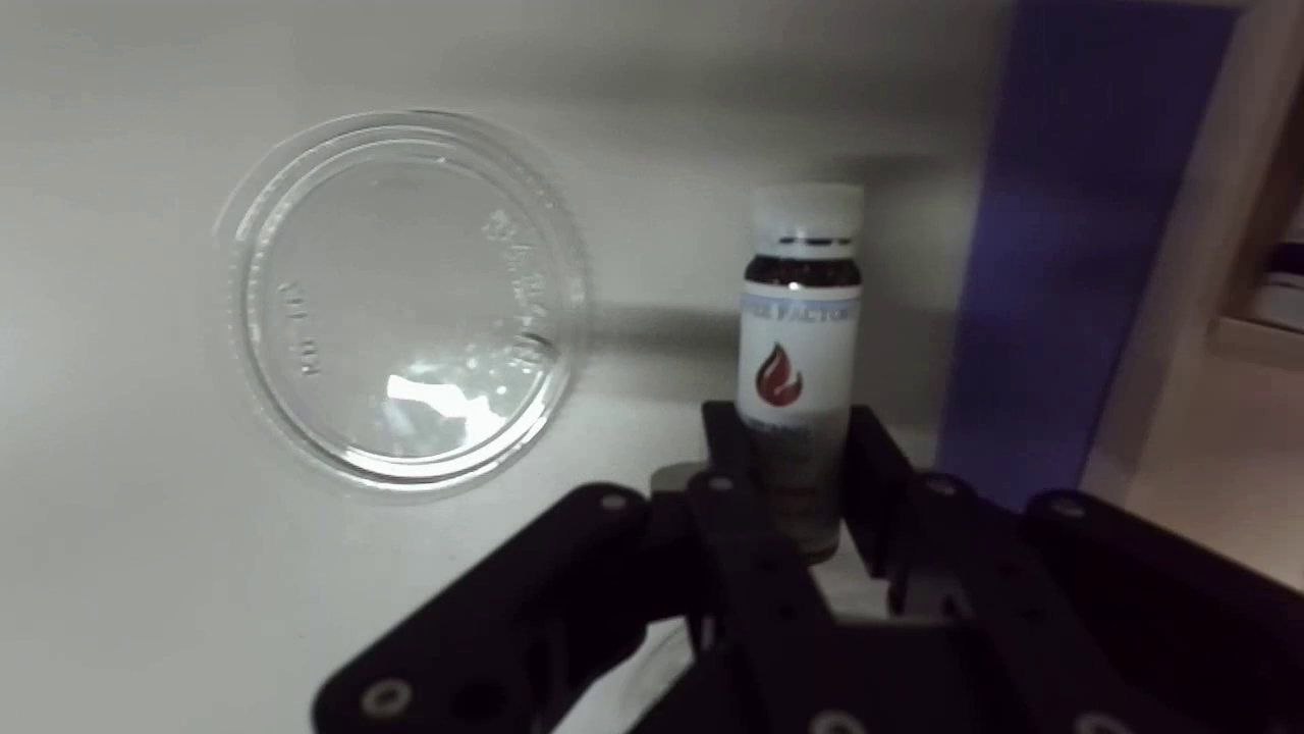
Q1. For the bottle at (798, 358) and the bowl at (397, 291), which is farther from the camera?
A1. bowl

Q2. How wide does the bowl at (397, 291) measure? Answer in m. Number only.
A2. 0.119

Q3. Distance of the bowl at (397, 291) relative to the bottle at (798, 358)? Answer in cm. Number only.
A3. 14.8

